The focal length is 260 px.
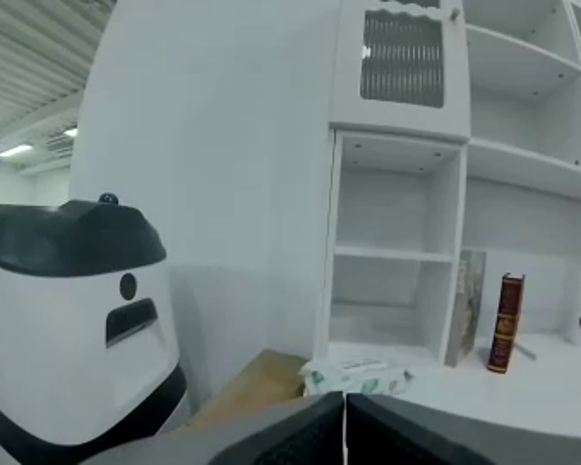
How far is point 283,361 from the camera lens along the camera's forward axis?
70.6 cm

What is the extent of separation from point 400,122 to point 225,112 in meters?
0.61

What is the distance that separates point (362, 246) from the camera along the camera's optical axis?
0.75 metres

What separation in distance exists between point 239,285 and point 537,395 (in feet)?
2.81

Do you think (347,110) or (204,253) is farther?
(204,253)

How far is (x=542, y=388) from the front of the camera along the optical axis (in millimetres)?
318

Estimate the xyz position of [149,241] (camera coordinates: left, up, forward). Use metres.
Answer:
(0.342, -0.015, 0.615)

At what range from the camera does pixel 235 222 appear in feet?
2.79

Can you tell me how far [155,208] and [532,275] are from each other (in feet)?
4.41

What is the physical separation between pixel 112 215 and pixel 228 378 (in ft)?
2.20

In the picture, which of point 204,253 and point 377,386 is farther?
point 204,253

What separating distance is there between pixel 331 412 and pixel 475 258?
58.2cm

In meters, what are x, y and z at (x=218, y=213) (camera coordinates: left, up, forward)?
(0.237, 0.064, 0.866)

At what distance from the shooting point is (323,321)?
56.1 cm

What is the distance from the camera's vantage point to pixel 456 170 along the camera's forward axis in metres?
0.49

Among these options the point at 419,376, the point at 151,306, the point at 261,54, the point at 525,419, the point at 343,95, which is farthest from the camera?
the point at 261,54

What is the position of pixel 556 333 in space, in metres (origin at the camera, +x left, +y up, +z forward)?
(-0.916, -0.336, 0.566)

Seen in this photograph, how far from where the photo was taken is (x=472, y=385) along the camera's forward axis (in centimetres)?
38.4

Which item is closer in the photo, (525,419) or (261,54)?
(525,419)

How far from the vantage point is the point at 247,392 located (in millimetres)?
534

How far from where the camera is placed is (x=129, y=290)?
51.1 cm

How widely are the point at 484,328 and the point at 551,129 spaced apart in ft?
2.31

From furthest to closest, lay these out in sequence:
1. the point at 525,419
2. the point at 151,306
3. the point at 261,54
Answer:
the point at 261,54 > the point at 151,306 > the point at 525,419
